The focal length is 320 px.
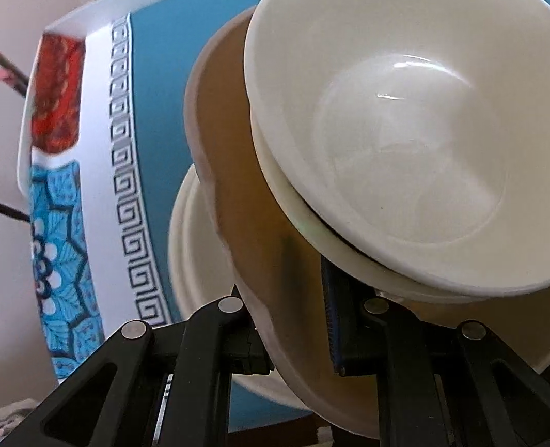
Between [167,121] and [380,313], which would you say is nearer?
[380,313]

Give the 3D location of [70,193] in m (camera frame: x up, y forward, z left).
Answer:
(0.020, 0.251, 0.195)

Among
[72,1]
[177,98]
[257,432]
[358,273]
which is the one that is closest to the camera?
[358,273]

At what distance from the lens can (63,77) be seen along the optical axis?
0.855 ft

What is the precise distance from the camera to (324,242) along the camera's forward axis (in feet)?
0.249

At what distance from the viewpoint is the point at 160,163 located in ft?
0.807

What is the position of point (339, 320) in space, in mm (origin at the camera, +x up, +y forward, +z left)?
(-26, 79, -16)

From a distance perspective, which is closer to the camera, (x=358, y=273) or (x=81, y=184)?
(x=358, y=273)

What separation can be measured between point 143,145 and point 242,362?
0.228m

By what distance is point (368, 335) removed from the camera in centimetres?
7.6

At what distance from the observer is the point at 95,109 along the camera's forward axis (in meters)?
0.263

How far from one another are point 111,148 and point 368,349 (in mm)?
269

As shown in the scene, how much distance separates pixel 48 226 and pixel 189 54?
0.218 m

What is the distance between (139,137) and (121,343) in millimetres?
225

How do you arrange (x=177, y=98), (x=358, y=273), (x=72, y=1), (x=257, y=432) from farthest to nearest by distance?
(x=72, y=1) > (x=177, y=98) > (x=257, y=432) > (x=358, y=273)

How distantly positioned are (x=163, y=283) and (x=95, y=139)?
15.2 centimetres

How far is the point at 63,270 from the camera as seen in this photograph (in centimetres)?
23.8

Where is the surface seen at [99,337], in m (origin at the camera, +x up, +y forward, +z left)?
(-0.101, 0.224, 0.149)

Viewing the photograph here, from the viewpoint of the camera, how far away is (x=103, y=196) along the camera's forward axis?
0.247 meters

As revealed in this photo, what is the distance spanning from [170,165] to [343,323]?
0.686 ft

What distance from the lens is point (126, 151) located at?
25.1 cm

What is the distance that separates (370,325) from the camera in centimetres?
7.8
